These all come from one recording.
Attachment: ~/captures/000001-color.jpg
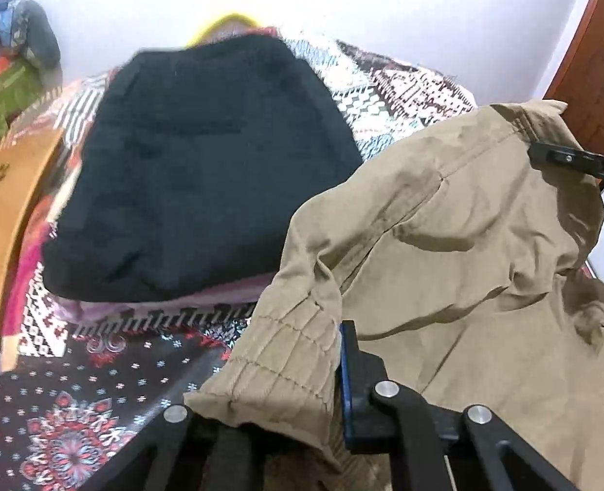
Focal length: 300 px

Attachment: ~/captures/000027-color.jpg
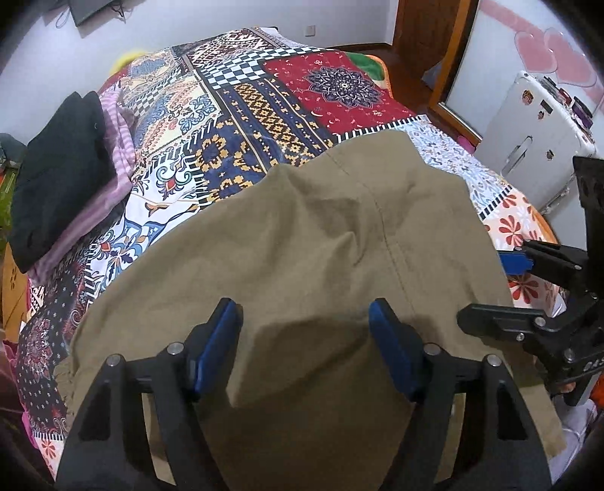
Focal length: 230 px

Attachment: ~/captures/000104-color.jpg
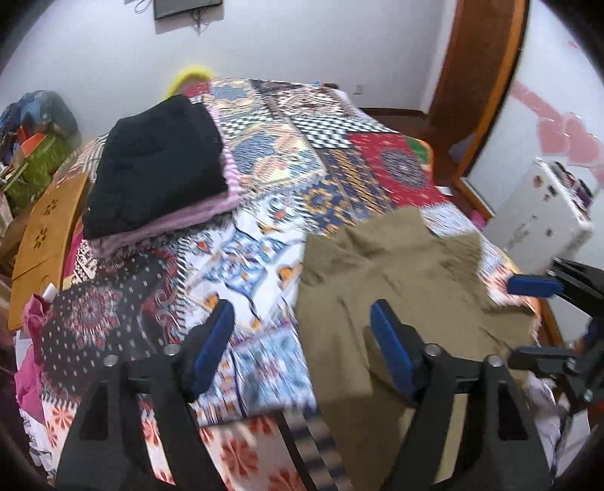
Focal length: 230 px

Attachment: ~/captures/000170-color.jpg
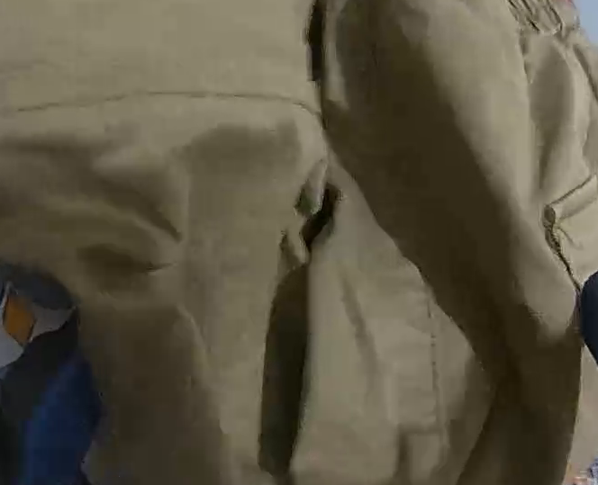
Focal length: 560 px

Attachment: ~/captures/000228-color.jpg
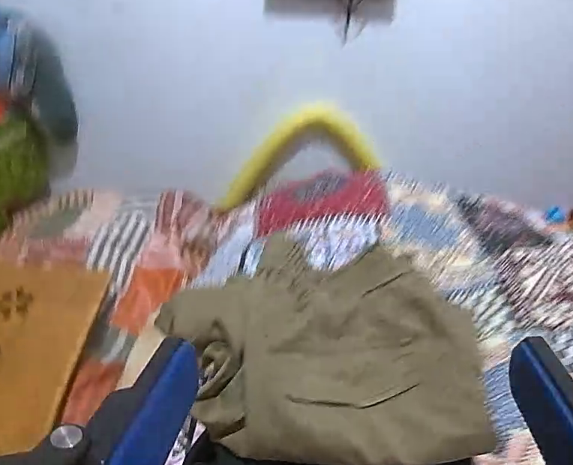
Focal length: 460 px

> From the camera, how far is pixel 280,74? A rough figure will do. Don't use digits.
one thousand four hundred fifty-three millimetres
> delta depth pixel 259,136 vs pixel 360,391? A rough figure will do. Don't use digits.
one thousand two hundred twenty-nine millimetres
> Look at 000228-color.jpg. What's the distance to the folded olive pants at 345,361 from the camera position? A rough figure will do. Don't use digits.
three hundred forty-six millimetres
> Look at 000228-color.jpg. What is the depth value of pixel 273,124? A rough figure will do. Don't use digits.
one thousand five hundred thirty-nine millimetres
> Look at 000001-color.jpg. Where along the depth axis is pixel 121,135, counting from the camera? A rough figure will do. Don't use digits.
one hundred seventy millimetres
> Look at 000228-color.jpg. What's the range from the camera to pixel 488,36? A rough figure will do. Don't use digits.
one thousand three hundred fifty-four millimetres
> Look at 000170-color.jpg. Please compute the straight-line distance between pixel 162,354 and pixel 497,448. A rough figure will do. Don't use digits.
seventy-six millimetres
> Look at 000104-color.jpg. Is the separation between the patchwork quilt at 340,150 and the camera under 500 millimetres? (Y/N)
Y
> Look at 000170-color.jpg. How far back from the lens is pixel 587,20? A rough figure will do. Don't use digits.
one thousand one hundred ninety-two millimetres
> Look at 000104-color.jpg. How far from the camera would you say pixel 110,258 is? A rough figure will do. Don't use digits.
two hundred ninety-seven millimetres
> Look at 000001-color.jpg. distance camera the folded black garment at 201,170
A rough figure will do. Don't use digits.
one hundred eighty-eight millimetres
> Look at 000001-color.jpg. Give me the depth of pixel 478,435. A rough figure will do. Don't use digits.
fifty-four millimetres
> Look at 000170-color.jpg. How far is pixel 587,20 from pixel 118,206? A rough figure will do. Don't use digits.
one thousand four hundred fifty-one millimetres
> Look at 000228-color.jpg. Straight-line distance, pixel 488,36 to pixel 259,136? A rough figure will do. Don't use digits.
eight hundred sixty-four millimetres
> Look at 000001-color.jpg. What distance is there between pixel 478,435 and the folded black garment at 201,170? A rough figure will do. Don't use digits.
one hundred ninety-nine millimetres
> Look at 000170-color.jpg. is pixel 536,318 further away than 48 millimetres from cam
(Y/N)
Y
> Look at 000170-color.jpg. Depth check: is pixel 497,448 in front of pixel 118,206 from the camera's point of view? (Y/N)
N
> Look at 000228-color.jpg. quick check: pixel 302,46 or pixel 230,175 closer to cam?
pixel 302,46
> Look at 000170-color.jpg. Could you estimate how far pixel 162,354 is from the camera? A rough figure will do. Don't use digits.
ninety millimetres
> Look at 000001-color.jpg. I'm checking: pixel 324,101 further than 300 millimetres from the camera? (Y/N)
N
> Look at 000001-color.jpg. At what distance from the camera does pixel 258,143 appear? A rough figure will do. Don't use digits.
two hundred one millimetres
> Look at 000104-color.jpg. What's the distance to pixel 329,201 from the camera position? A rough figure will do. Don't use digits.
three hundred thirty-five millimetres
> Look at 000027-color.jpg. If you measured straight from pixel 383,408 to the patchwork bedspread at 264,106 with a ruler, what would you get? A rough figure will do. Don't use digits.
three hundred millimetres
